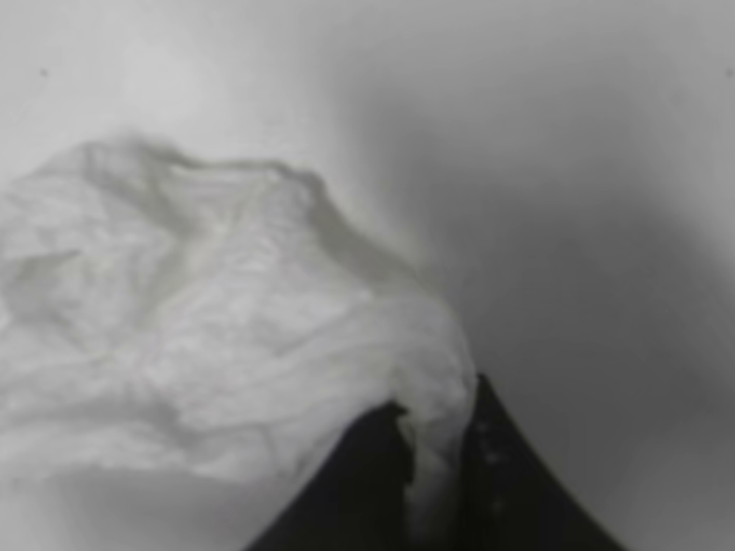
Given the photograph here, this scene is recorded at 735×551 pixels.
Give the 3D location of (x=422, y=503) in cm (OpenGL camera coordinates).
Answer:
(0.7, -3.0, -10.4)

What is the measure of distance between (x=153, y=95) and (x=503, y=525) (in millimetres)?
69

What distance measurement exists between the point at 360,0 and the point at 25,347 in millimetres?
65

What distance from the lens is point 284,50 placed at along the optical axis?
0.330ft

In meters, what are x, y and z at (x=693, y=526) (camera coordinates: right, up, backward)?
(0.047, -0.036, -0.112)

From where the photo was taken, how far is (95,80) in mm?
101

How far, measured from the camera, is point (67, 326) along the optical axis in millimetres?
109

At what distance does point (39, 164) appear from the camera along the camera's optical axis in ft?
0.349

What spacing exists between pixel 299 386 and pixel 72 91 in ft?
0.162

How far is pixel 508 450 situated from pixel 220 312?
0.043 metres

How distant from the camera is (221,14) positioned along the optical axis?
0.098 metres

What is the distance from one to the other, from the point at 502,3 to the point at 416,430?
0.057 m

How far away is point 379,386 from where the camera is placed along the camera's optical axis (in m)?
0.107

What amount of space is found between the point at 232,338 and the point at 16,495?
3.7cm

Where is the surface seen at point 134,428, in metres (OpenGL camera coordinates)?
(-0.032, -0.021, -0.109)

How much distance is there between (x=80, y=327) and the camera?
10.9 centimetres

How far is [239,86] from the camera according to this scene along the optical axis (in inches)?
4.06

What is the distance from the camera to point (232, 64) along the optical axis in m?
0.101
